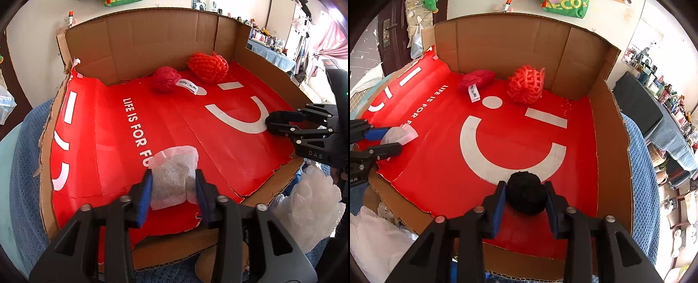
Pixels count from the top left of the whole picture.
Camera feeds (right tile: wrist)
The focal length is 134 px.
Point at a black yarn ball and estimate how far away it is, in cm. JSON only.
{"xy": [525, 192], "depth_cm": 10.0}
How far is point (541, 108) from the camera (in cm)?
20.5
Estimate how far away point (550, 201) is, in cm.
8.7
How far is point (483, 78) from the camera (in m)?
0.189
